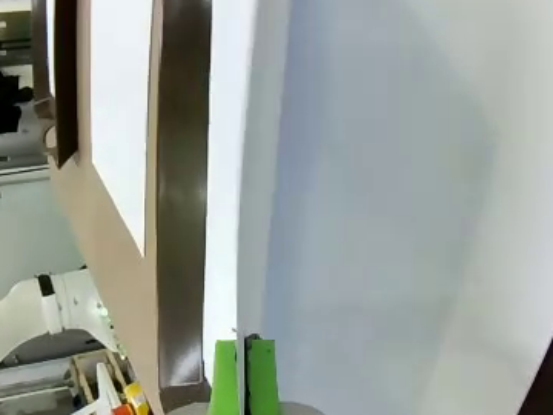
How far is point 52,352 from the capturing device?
479.5 centimetres

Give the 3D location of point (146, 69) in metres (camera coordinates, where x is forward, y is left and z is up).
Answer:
(0.404, 0.098, 0.104)

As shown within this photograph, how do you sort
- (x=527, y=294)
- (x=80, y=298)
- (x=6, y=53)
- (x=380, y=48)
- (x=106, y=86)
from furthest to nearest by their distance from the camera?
(x=6, y=53) → (x=80, y=298) → (x=106, y=86) → (x=380, y=48) → (x=527, y=294)

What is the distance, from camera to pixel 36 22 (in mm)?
875

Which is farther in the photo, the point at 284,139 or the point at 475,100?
the point at 284,139

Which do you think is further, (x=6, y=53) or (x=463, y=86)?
(x=6, y=53)

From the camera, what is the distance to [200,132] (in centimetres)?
29.2

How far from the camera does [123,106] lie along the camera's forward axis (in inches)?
18.49

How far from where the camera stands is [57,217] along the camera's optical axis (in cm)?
446.7

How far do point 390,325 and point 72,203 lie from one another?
724mm

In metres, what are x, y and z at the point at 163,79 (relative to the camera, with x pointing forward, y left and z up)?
(0.280, 0.058, 0.067)

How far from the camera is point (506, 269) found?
0.135m

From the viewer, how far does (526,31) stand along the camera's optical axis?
0.119 metres

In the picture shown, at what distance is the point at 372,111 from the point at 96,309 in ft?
3.057

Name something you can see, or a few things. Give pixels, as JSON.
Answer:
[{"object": "paper sheet", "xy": [254, 131]}]

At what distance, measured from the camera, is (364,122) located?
181 mm

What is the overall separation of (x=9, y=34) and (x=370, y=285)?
4233 millimetres

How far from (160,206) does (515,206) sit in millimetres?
220
